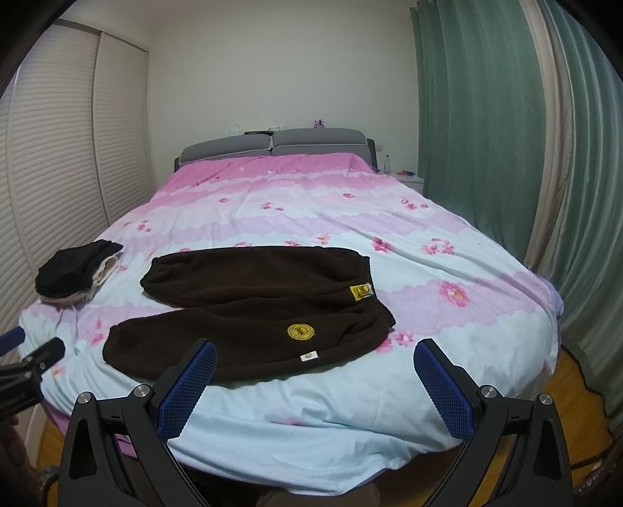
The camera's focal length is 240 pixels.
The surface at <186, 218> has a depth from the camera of 82.7 cm.
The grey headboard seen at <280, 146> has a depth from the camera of 194.9 cm.
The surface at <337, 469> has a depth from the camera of 21.2 cm.
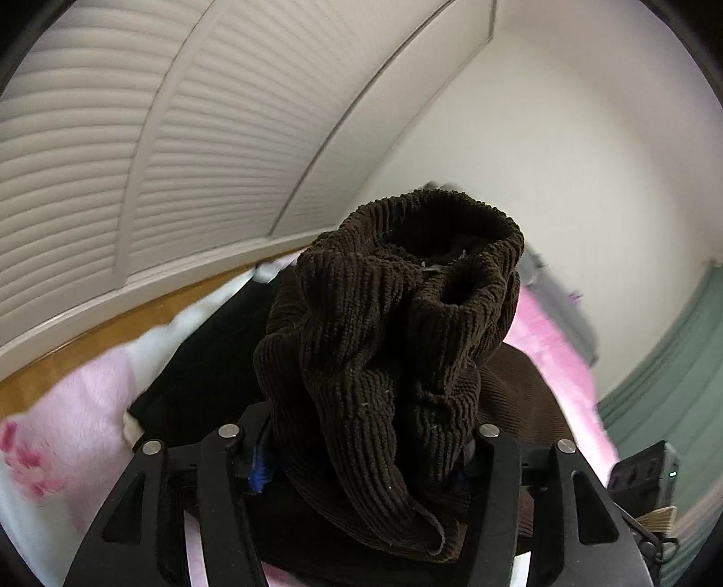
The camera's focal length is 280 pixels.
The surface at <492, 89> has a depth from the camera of 145.1 cm.
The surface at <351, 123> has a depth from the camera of 116.0 cm.
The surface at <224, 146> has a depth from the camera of 69.0 cm.
